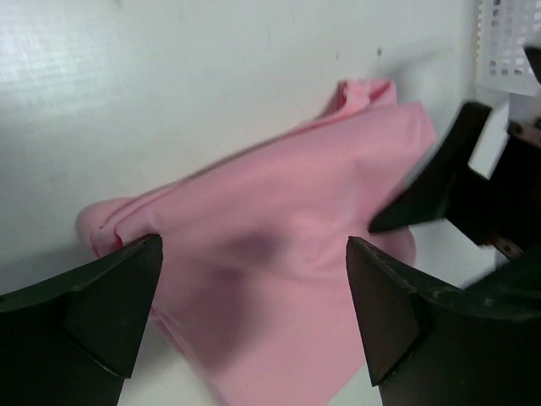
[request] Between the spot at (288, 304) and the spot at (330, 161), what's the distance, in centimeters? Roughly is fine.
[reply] 9 cm
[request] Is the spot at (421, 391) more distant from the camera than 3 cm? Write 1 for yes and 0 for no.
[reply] 1
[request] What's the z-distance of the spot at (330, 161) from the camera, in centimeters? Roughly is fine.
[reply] 19 cm
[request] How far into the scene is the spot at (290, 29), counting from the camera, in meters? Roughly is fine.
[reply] 0.20 m
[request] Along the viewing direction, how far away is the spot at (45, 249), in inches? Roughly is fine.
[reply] 5 in
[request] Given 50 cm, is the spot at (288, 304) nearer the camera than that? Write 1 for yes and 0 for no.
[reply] 1
